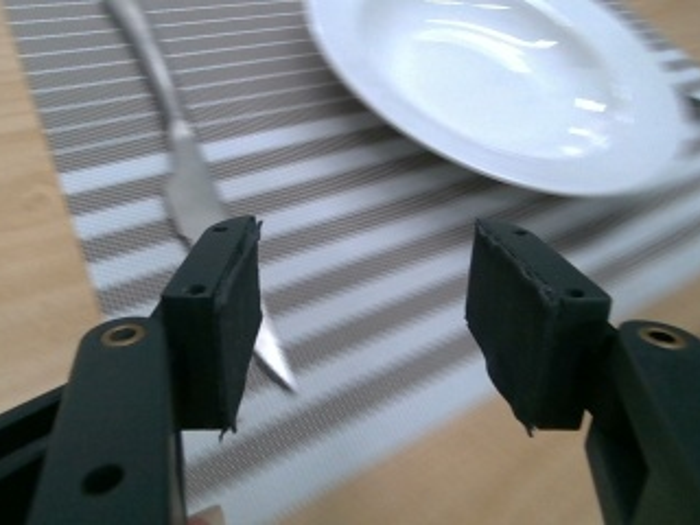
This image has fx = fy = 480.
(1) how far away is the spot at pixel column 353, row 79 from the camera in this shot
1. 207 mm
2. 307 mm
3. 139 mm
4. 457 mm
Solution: 1
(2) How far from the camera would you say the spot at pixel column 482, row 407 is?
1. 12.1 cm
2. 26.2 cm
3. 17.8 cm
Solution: 3
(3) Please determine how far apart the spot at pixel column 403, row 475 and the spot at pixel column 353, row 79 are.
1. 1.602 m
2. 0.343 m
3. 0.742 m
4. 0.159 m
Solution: 4
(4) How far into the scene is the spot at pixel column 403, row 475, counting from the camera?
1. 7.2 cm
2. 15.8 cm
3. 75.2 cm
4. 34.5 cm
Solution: 2
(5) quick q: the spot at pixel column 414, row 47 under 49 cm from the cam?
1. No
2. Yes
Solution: 2
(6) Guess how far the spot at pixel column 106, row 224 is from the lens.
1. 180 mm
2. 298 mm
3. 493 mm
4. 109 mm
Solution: 1
